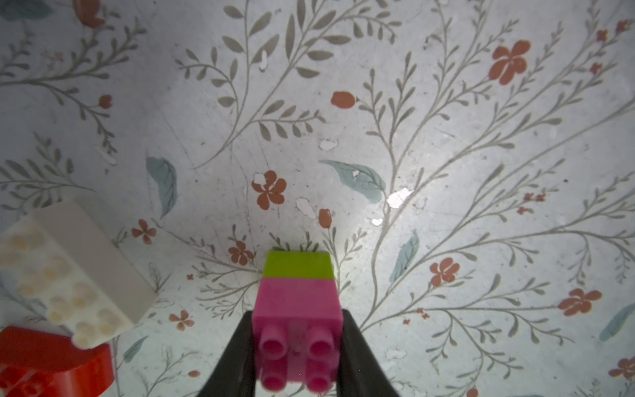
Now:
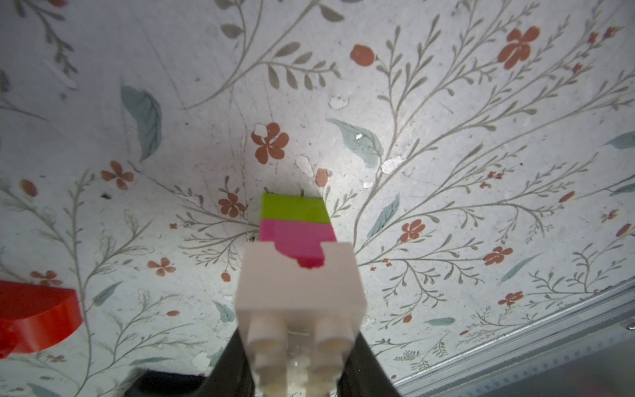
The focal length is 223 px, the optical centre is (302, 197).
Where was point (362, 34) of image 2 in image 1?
[339, 82]
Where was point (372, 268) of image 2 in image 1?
[405, 321]
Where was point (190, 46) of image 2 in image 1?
[195, 119]
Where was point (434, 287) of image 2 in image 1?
[498, 347]
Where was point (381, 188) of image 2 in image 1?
[393, 224]
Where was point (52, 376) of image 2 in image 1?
out of view
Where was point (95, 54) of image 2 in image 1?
[128, 136]
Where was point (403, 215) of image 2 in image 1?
[427, 253]
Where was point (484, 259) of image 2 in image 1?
[561, 307]
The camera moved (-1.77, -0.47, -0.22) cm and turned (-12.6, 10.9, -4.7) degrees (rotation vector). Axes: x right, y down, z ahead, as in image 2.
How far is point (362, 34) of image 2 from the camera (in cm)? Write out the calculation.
Same point in image 1: (339, 82)
Lens distortion: small, but non-square pixels can throw off triangulation
Depth by eye ≈ 7.6 cm
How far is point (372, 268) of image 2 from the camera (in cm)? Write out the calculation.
Same point in image 1: (405, 321)
Lens distortion: small, but non-square pixels can throw off triangulation
Depth by eye ≈ 14.1 cm
